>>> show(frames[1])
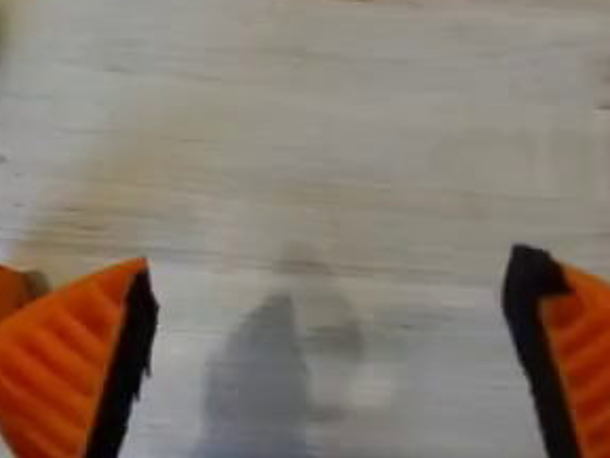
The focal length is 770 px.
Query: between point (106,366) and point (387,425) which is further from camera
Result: point (387,425)
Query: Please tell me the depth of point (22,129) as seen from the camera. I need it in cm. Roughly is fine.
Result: about 38 centimetres
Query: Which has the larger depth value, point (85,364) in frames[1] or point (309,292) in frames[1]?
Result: point (309,292) in frames[1]
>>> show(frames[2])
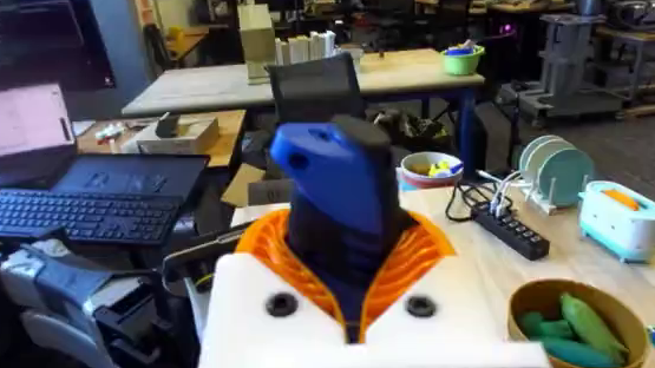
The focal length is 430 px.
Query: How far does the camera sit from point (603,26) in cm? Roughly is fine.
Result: about 326 centimetres
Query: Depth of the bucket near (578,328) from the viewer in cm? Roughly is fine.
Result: about 47 centimetres
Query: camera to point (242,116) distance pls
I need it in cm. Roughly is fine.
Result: about 166 centimetres
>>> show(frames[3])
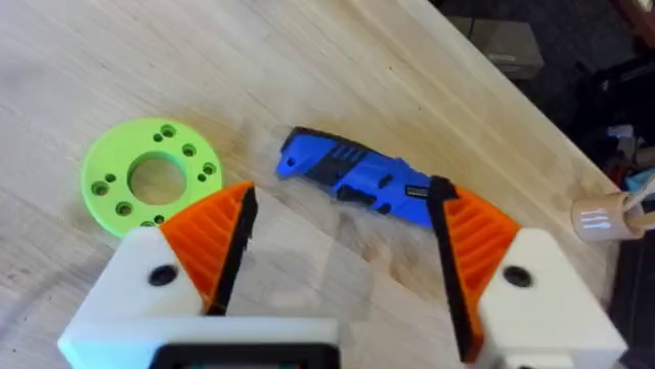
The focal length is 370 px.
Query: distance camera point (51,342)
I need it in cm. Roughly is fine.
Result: about 23 centimetres
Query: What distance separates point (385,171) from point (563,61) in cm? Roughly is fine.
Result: about 210 centimetres
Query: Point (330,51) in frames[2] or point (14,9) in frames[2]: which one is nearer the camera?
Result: point (14,9) in frames[2]
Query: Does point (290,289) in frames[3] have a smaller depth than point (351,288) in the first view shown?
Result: yes
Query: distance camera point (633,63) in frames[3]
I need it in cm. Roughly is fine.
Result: about 189 centimetres
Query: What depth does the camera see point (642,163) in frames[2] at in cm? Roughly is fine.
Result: about 246 centimetres
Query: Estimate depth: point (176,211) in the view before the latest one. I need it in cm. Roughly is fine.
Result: about 96 centimetres
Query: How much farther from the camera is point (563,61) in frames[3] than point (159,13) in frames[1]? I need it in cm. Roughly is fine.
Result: 157 centimetres
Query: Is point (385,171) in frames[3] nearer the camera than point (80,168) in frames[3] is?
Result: no
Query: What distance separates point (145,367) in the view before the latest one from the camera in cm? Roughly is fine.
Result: about 35 centimetres
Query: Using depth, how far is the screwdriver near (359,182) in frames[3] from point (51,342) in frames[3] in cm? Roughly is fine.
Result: about 23 centimetres
